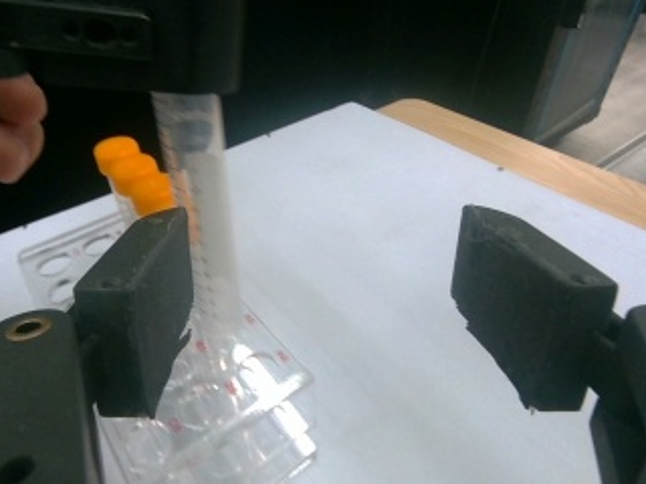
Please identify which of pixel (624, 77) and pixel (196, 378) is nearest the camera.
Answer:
pixel (196, 378)
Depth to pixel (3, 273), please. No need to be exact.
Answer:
around 31 centimeters
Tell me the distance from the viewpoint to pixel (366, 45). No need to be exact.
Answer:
around 141 centimeters
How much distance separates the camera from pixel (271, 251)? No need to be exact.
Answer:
around 33 centimeters
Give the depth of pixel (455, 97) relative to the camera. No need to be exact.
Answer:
around 137 centimeters
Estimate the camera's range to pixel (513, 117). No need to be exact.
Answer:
around 143 centimeters
